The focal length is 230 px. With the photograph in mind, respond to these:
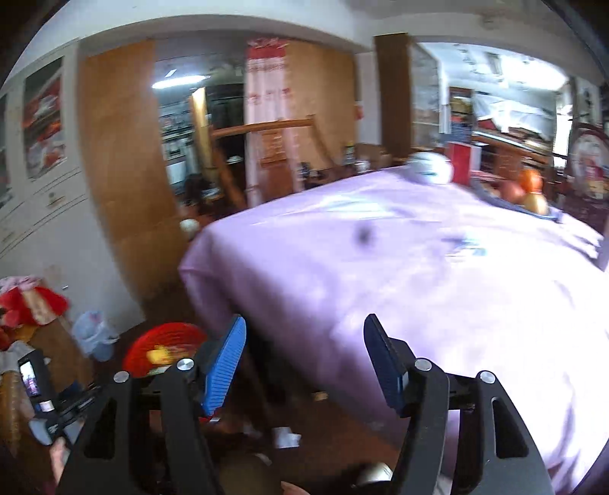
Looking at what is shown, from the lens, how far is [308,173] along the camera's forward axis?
2091mm

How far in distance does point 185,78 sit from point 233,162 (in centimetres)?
156.5

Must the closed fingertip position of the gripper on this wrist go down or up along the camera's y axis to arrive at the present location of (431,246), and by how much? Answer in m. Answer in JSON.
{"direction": "up", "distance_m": 0.056}

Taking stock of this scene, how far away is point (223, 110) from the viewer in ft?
10.617

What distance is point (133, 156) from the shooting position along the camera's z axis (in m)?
1.117

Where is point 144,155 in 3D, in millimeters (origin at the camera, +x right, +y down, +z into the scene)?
(-1082, -699, 1176)

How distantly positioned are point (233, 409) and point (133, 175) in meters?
1.512

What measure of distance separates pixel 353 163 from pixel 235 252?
2413mm

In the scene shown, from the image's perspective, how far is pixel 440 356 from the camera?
16.7cm

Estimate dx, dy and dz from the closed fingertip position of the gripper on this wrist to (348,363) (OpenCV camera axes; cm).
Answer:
(3.3, 5.0, 5.0)

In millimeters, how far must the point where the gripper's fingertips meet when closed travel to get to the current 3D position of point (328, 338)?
76

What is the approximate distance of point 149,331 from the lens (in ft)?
1.414

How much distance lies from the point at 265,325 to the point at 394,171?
0.680 m

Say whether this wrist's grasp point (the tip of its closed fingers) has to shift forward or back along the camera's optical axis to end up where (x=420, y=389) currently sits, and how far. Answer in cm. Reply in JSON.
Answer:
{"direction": "back", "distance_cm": 6.6}

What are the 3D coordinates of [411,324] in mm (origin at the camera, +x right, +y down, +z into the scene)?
(101, 63, 203)

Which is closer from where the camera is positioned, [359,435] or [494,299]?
[494,299]

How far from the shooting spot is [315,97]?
1.908 metres

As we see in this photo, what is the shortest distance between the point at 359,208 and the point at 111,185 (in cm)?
155.9

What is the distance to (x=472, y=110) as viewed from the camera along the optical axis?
324.6cm

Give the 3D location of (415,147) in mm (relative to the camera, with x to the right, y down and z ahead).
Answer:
(1205, -1232, 2170)

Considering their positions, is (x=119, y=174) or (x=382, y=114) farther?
(x=382, y=114)

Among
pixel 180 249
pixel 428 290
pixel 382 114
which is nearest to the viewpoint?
pixel 428 290

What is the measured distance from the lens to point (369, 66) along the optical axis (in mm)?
1953

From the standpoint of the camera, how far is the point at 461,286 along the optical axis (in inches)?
9.59

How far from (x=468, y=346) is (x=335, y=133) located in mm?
2581

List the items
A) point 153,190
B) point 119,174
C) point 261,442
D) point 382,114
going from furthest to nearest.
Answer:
point 382,114, point 153,190, point 119,174, point 261,442

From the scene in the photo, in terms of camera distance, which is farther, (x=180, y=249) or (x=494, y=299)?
(x=180, y=249)
